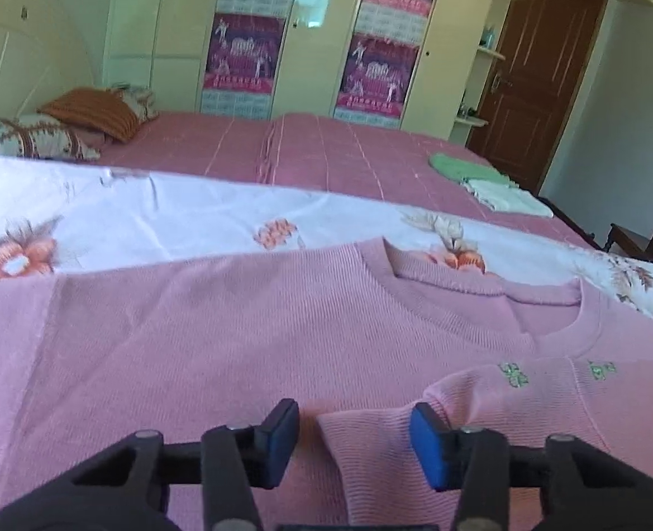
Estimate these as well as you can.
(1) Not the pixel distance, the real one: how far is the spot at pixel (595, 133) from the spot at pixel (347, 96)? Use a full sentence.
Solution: Measured in 3D, the distance from the spot at pixel (595, 133) to the spot at pixel (347, 96) is 1.97 m.
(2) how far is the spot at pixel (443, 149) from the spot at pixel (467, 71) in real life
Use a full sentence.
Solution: Measured point to point, the spot at pixel (467, 71) and the spot at pixel (443, 149) are 0.88 m apart.
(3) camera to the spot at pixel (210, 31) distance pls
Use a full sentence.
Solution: In this image, the depth of the spot at pixel (210, 31) is roughly 1.90 m.
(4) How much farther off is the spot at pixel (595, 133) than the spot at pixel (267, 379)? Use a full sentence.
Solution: The difference in camera distance, the spot at pixel (595, 133) minus the spot at pixel (267, 379), is 2.46 m.
